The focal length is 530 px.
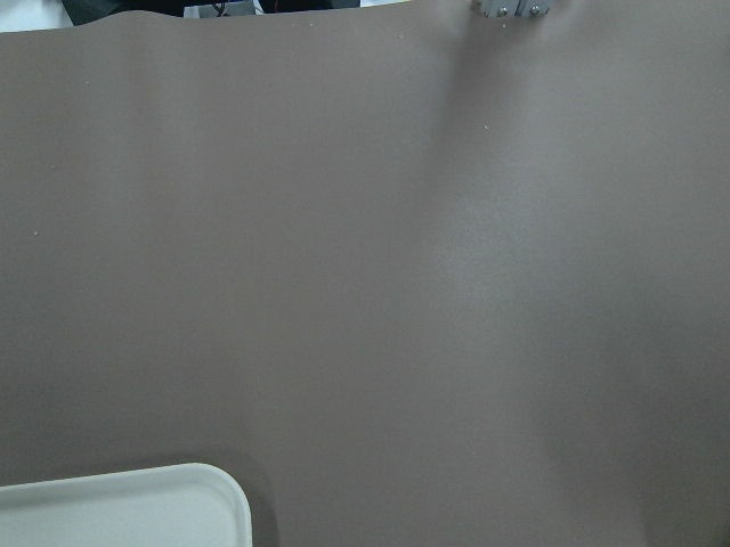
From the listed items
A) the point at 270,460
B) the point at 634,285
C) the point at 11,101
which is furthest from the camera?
the point at 11,101

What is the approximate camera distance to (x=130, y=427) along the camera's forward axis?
32.3 centimetres

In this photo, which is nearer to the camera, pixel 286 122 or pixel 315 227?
pixel 315 227

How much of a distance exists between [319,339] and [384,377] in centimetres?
5.0

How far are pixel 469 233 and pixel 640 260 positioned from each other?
13.1cm

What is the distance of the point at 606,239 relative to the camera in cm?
40.7

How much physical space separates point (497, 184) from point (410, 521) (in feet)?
0.842

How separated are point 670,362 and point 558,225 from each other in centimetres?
12.5

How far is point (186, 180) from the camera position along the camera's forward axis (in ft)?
1.321

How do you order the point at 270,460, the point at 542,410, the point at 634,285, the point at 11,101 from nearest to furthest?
the point at 270,460 → the point at 542,410 → the point at 634,285 → the point at 11,101

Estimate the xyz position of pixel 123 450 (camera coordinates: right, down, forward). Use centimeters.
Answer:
(-14.5, 10.4, 31.7)

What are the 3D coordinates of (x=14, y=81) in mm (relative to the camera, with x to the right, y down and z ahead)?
(-288, -160, 432)

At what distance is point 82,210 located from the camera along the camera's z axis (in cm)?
38.5

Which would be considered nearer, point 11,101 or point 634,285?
point 634,285

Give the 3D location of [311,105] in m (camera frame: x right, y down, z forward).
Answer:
(-0.045, -0.143, 0.444)

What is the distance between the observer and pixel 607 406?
351mm

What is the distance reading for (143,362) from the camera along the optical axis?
341mm

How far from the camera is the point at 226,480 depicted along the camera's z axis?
303mm

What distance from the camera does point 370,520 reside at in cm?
31.1

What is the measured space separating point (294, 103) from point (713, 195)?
35.3cm

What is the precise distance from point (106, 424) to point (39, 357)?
65mm

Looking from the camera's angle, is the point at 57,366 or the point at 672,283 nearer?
the point at 57,366

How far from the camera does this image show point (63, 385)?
1.086 feet
